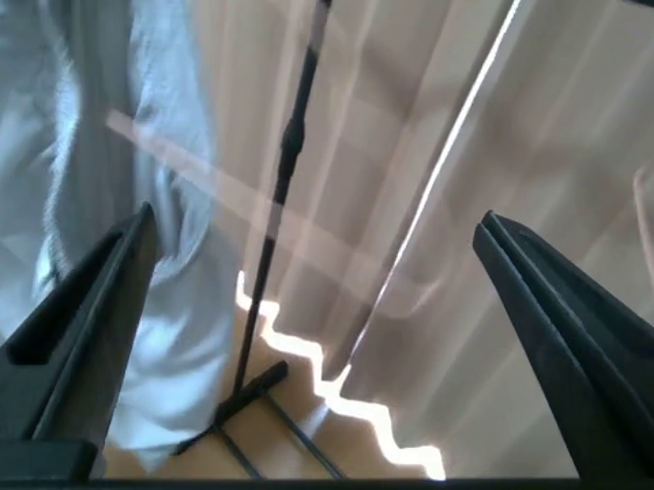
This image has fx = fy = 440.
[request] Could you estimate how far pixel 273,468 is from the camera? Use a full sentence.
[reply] In camera coordinates, pixel 273,468 has a depth of 40.3in.
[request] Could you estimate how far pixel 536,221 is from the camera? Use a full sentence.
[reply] In camera coordinates, pixel 536,221 has a depth of 28.1in.
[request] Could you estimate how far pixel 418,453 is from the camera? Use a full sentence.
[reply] In camera coordinates, pixel 418,453 has a depth of 44.1in.
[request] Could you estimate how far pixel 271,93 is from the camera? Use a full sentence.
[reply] In camera coordinates, pixel 271,93 has a depth of 34.4in.
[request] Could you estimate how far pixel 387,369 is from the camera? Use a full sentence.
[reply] In camera coordinates, pixel 387,369 has a depth of 42.7in.
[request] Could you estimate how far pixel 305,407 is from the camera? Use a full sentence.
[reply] In camera coordinates, pixel 305,407 has a depth of 45.1in.
